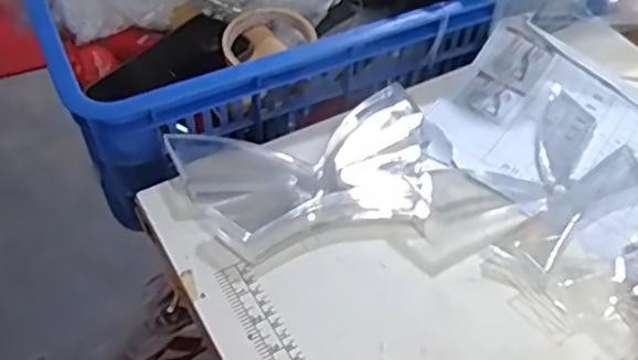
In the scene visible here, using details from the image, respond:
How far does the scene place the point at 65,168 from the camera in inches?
57.80

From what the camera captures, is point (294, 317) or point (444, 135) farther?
point (444, 135)

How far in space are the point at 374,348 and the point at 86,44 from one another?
1.265 feet

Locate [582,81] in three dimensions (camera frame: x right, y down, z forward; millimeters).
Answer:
(252, -94, 635)

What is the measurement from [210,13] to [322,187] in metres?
0.23

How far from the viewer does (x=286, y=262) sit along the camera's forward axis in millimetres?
505

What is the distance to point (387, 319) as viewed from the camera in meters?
0.48

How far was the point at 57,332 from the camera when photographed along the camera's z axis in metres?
1.21

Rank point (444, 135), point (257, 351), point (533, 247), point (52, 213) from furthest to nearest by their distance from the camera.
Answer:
point (52, 213) > point (444, 135) > point (533, 247) > point (257, 351)

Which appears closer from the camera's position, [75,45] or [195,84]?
[195,84]

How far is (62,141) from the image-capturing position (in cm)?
150.8

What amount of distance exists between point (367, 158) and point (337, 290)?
0.404 feet

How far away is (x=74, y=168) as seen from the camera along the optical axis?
1.47 metres

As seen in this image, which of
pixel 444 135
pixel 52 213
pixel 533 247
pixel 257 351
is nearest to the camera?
pixel 257 351

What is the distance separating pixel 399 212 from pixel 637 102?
0.28 metres

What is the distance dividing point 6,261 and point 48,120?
37.8cm

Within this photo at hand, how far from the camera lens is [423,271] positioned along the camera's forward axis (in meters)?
0.51

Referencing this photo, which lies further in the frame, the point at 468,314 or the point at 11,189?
the point at 11,189

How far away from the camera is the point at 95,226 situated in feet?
4.48

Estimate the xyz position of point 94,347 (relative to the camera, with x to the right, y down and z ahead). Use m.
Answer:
(-0.406, 0.303, 1.201)

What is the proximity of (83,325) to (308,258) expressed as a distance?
0.86 m

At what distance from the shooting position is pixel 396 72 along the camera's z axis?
66.6cm

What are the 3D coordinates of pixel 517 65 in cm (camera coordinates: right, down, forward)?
(19.5, -11.2, 65.3)
